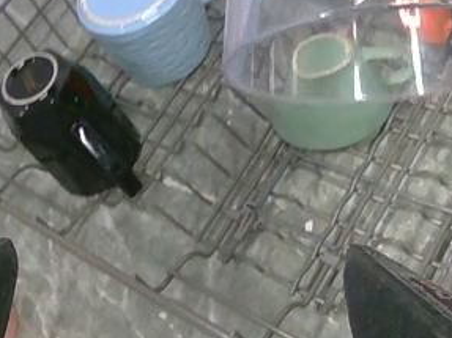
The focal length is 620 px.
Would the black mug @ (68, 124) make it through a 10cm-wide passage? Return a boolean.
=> True
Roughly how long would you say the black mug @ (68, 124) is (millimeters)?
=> Approx. 130mm
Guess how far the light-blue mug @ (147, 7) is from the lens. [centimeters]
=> Approx. 49.0cm
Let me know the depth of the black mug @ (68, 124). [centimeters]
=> Approx. 45.7cm
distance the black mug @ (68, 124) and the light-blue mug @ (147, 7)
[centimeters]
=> Approx. 11.7cm
